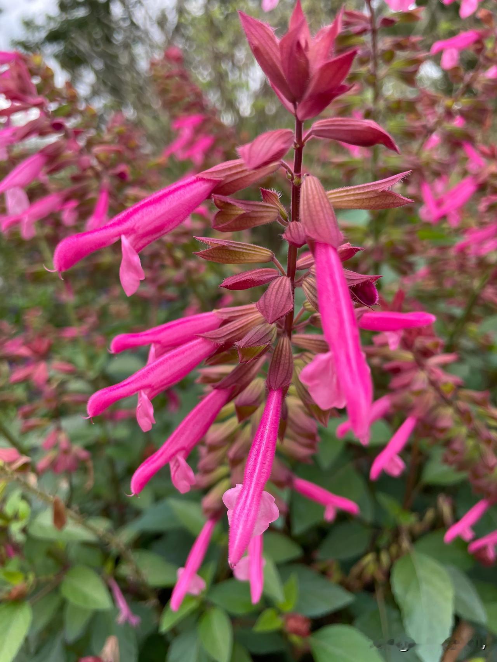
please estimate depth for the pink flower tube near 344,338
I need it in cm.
Approximately 8.0 cm.
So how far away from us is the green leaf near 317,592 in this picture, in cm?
The camera is 16.1 cm from the green leaf near 317,592.
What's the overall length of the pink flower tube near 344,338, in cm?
Best guess, 2.8 cm.
